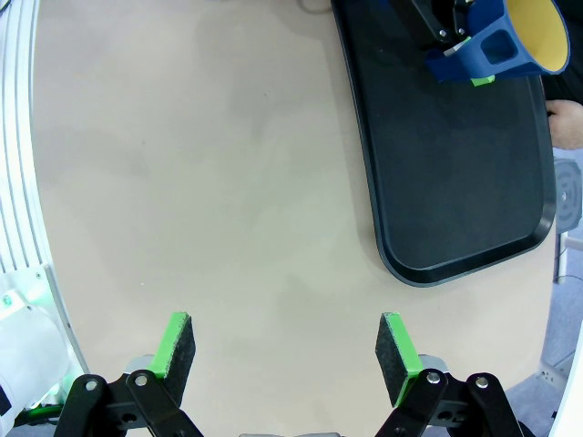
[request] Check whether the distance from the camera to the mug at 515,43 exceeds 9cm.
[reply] Yes
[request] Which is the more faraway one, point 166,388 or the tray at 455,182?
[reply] The tray at 455,182 is deeper.
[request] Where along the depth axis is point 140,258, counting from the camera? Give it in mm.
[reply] I'd estimate 280mm.
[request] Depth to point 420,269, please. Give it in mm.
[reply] Maybe 316mm.
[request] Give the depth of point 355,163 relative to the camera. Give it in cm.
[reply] I'd estimate 30cm.
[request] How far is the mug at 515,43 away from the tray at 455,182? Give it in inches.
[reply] Roughly 7in.
